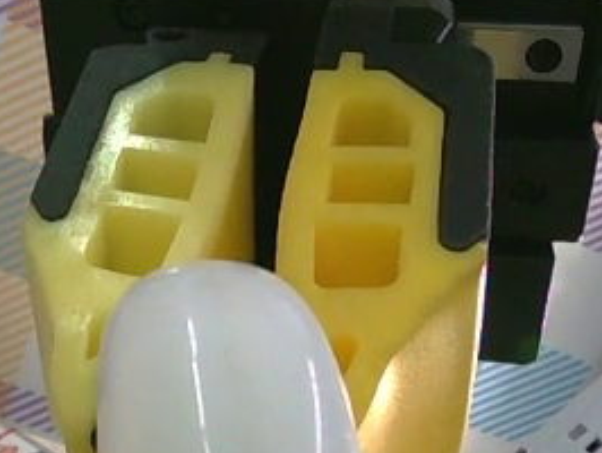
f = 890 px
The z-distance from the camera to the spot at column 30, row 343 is 67.2 cm.
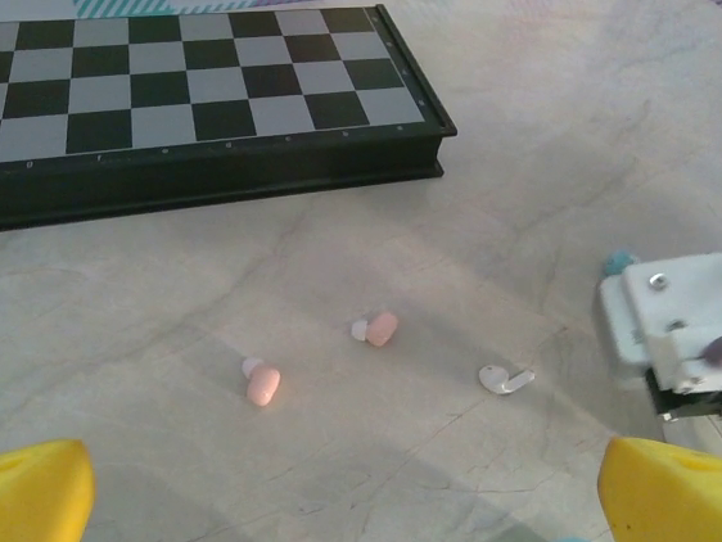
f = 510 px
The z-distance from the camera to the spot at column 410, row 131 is 35.6 cm.
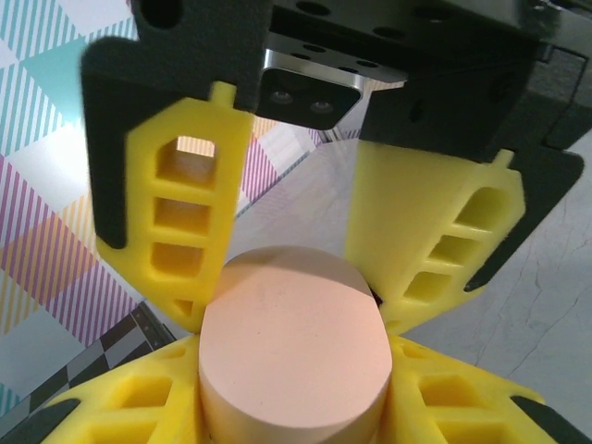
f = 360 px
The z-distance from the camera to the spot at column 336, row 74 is 13.7 cm.
